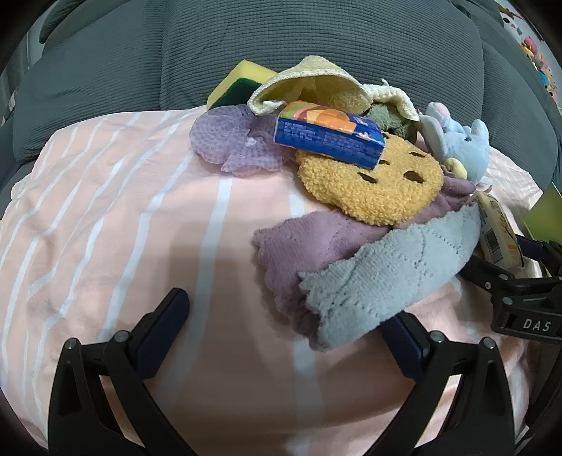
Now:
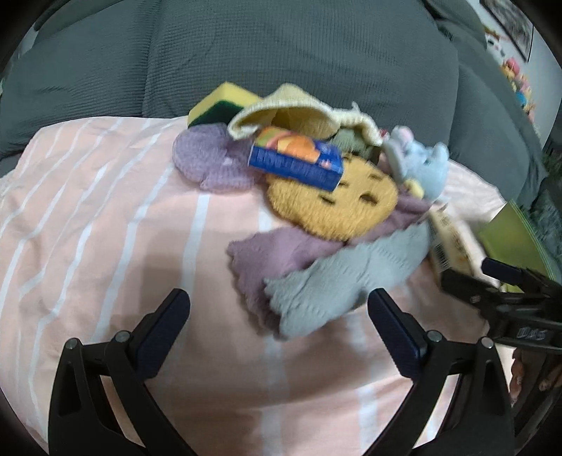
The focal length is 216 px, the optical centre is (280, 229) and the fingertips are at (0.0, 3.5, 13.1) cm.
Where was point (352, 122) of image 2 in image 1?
[385, 96]
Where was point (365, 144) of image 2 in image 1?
[401, 121]
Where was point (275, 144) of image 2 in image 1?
[304, 115]
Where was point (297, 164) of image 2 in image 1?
[331, 136]
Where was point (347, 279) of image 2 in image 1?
[402, 268]
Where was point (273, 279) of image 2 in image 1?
[309, 271]
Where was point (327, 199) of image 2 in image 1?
[368, 177]
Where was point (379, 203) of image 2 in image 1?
[425, 182]
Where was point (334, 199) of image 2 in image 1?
[376, 177]
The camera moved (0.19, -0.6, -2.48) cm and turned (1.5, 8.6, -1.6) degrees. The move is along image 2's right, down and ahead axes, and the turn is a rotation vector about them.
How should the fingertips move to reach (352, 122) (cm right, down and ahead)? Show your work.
Same point in image 1: (385, 96)
Lens distortion: too large to triangulate
Depth ~ 20.6 cm
Right of the camera ~ 7.8 cm
Down from the camera ~ -11.8 cm
Offset = (right, down, depth) - fingertips = (7.8, -11.8, 20.6) - (0.0, 3.5, 13.1) = (7.8, -15.3, 7.5) cm
If I closed now, would that point be between the fingertips? no
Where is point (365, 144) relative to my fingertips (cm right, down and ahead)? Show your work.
Same point in image 1: (401, 121)
Lens distortion: too large to triangulate
Depth ~ 22.4 cm
Right of the camera ~ 9.9 cm
Down from the camera ~ -10.0 cm
Offset = (right, down, depth) - fingertips = (9.9, -10.0, 22.4) - (0.0, 3.5, 13.1) = (9.9, -13.5, 9.3) cm
If I closed now, would that point be between the fingertips? no
